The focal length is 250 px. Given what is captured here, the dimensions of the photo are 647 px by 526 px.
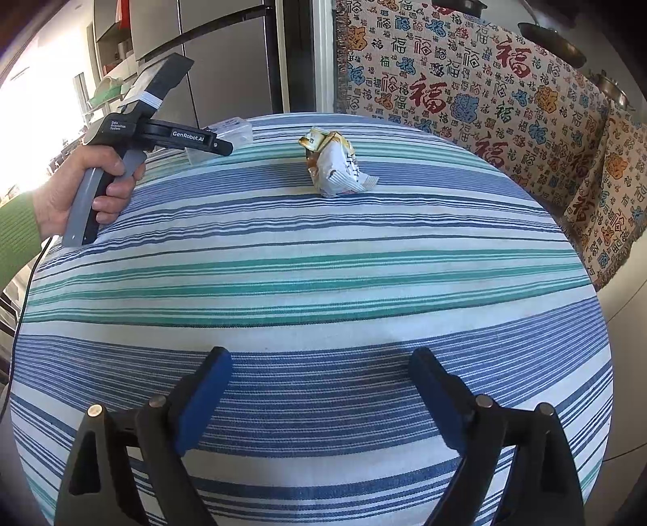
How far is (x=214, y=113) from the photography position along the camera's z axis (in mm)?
759

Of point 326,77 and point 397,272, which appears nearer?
point 397,272

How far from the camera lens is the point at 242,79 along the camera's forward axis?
2.066 feet

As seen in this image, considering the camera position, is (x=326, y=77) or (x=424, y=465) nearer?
(x=424, y=465)

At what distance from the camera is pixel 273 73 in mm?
596

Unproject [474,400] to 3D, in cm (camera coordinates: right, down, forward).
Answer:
(5.2, 4.1, 6.5)

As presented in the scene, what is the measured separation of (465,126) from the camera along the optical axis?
0.56 m

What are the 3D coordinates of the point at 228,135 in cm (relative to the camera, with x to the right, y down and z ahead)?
(-11.2, -17.8, 25.5)

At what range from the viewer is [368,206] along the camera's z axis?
0.18 metres

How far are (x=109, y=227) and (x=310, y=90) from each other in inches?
28.30

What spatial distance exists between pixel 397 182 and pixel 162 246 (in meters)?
0.21

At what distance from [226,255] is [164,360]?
76mm

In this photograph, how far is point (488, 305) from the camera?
127 millimetres

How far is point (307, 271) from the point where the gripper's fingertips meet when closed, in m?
0.04

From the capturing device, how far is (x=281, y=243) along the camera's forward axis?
0.516ft

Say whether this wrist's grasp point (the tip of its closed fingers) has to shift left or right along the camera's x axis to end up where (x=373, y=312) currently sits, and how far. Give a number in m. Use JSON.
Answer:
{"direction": "right", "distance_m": 0.027}

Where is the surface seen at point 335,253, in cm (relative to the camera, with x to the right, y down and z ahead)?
(0.9, -1.6, 15.1)

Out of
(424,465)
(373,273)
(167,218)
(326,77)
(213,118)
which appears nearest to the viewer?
(424,465)

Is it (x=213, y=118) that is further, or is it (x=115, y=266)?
(x=213, y=118)

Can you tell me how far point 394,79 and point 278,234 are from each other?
0.72m

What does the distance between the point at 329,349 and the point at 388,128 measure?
1.133 feet

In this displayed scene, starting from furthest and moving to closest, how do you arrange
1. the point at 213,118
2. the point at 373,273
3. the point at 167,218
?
the point at 213,118 → the point at 167,218 → the point at 373,273

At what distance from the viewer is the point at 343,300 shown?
5.14 inches

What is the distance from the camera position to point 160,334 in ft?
0.38

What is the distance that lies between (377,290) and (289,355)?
0.06m

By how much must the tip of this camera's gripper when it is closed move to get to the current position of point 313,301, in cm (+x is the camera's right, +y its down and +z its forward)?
(-0.4, -2.5, 0.1)

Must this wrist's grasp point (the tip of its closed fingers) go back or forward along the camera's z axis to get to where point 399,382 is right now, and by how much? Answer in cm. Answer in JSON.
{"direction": "back", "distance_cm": 2.6}
